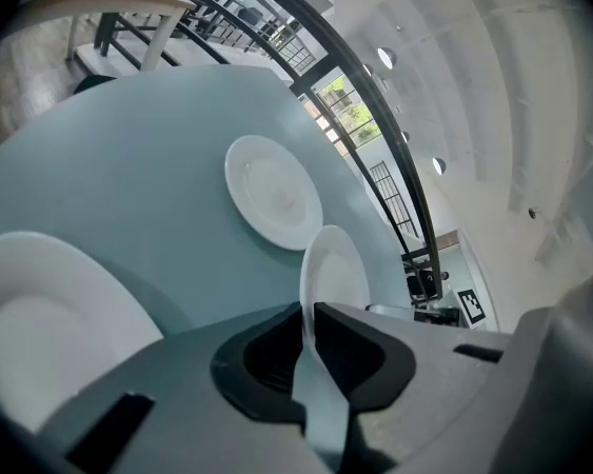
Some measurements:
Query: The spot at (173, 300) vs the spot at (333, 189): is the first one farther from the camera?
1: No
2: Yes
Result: 1
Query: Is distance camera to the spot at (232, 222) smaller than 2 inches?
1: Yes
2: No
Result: 2
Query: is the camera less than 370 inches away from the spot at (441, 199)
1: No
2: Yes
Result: 2
